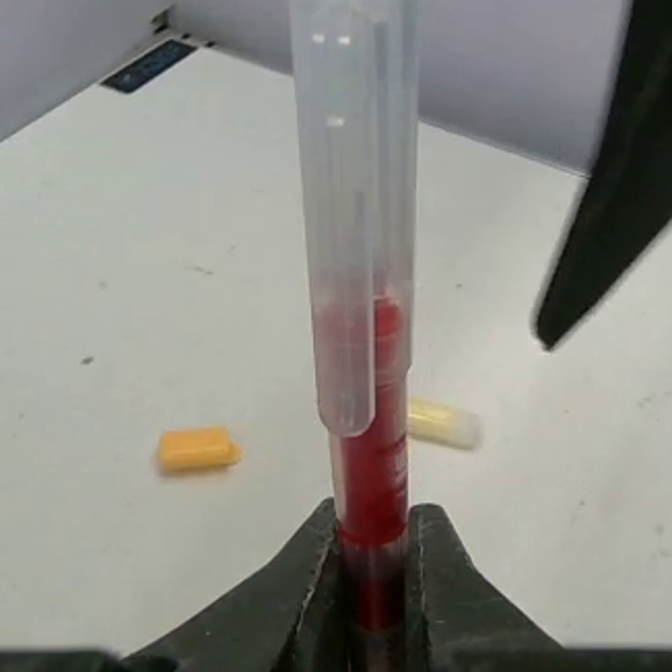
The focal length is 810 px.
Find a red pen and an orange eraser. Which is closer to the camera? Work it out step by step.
Red pen: at (353, 19), depth ≈ 7.2 cm
Orange eraser: at (184, 448), depth ≈ 46.9 cm
Comparison: 7.2 < 46.9
Closer to the camera: red pen
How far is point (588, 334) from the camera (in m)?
0.59
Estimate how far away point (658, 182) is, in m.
0.18
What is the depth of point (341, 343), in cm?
9.2
